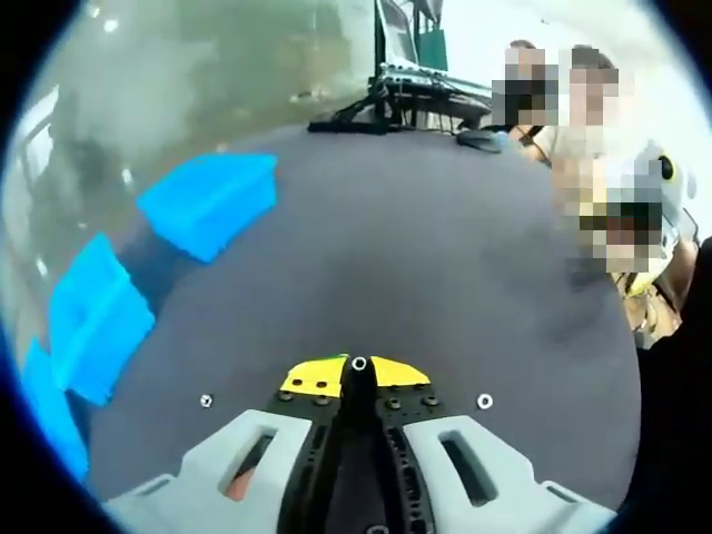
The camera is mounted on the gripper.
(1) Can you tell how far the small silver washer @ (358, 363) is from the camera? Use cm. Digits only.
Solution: 11.6
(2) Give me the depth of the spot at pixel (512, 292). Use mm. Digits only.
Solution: 152
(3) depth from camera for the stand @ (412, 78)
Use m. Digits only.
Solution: 0.393
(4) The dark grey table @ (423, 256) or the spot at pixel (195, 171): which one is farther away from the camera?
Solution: spot at pixel (195, 171)
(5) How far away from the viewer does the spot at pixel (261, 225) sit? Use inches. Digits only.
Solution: 8.5
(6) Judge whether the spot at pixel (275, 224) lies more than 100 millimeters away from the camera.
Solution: yes
